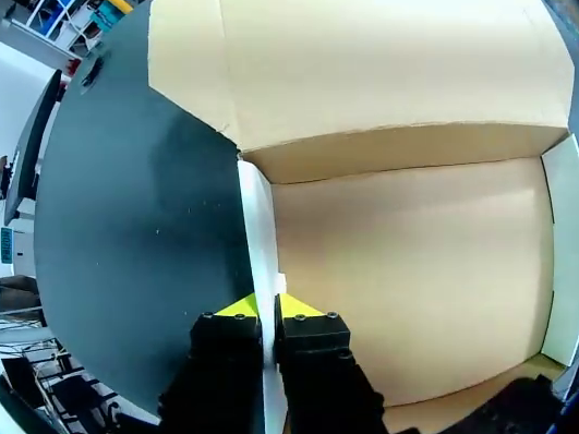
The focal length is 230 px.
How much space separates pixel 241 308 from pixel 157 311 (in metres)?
0.088

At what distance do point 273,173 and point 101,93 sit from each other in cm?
30.7

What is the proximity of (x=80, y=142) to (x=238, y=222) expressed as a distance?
0.932ft

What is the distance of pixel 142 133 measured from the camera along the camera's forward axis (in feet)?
0.520

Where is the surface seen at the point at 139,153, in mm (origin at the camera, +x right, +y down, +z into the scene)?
(-124, -52, 156)

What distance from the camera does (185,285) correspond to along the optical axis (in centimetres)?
12.9

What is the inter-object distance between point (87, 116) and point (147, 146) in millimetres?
197

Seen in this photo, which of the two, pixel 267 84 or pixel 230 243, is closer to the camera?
pixel 267 84

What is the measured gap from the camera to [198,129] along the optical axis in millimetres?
140

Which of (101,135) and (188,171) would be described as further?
(101,135)

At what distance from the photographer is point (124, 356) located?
0.141 meters

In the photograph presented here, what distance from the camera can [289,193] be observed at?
120 mm

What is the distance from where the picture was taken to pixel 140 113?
164 mm

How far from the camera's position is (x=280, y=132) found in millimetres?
77

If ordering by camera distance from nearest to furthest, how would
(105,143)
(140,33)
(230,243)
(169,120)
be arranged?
(230,243), (169,120), (105,143), (140,33)

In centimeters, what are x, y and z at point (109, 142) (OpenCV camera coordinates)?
(-18.4, -7.6, 17.4)

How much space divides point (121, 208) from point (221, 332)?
14.9 cm

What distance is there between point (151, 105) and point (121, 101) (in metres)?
0.068

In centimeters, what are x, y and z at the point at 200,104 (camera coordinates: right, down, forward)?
(-3.5, -4.4, 7.8)

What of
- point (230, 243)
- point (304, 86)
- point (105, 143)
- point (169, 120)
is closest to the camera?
point (304, 86)

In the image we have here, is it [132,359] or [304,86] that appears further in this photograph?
[132,359]

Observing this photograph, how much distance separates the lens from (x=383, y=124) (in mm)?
74

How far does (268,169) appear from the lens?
0.329ft
